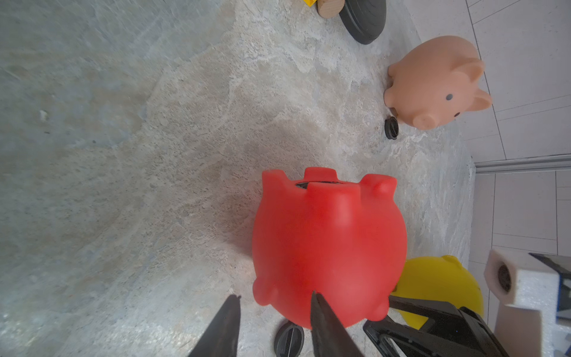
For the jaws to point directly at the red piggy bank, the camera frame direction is up.
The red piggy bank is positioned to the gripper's right.
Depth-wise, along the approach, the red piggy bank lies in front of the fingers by 20 mm.
